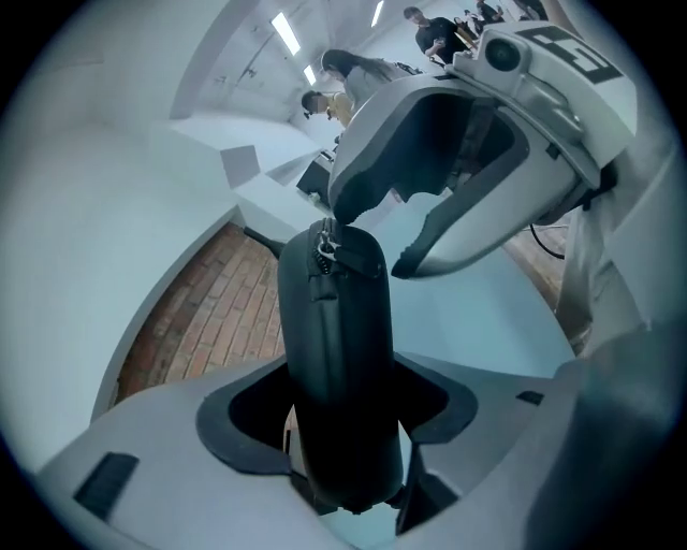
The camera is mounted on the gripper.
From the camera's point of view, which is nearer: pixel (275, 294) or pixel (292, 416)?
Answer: pixel (292, 416)
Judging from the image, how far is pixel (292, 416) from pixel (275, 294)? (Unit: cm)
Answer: 56.9
